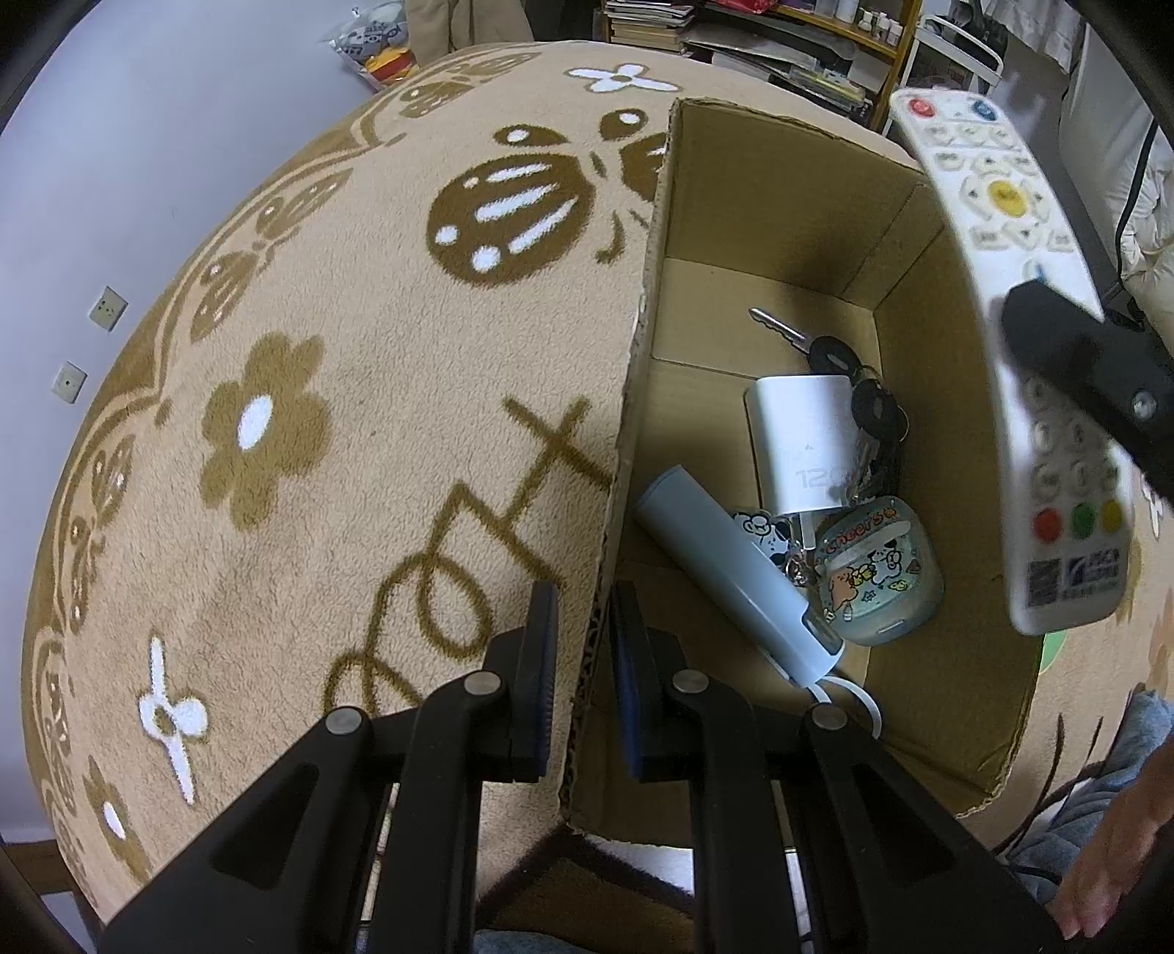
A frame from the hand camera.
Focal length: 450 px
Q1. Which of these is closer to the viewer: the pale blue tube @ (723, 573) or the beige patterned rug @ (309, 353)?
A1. The pale blue tube.

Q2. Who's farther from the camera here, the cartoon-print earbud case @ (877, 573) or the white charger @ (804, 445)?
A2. The white charger.

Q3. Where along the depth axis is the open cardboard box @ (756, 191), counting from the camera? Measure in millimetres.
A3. Around 166 mm.

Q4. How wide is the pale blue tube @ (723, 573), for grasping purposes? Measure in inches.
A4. Around 1.1 in.

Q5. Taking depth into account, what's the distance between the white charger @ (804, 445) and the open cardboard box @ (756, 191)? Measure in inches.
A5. Around 4.7 in.

